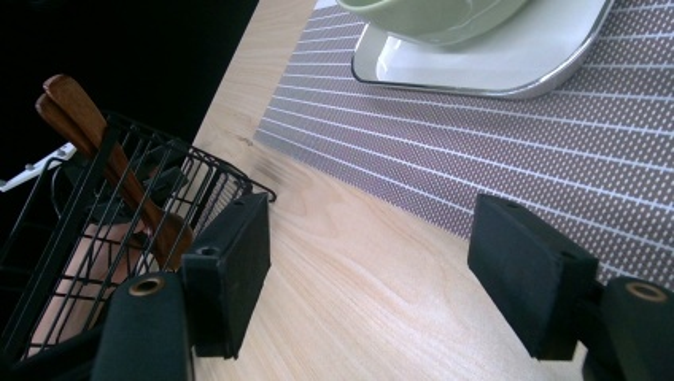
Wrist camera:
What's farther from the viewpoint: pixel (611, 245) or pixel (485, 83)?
Pixel (485, 83).
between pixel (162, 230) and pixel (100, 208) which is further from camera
Pixel (100, 208).
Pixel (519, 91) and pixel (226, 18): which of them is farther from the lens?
Pixel (226, 18).
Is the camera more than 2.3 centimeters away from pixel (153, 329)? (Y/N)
Y.
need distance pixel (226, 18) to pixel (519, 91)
77.5 centimeters.
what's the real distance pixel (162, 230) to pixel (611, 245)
28.0 centimeters.
